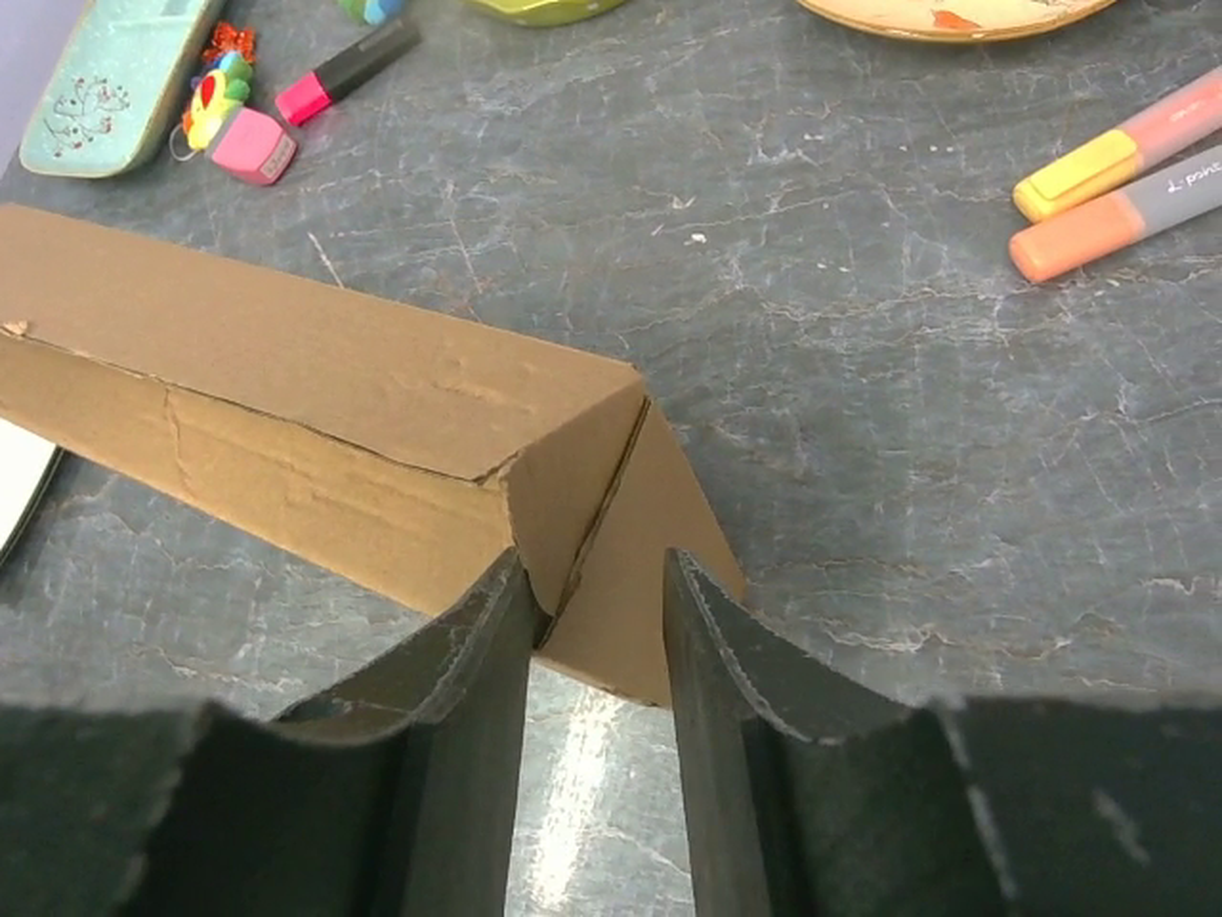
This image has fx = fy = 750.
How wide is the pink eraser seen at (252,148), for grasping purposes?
My estimate is 52 mm.
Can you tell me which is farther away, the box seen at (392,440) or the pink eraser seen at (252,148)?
The pink eraser, I'd say.
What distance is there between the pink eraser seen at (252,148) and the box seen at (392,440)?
Just about 420 mm.
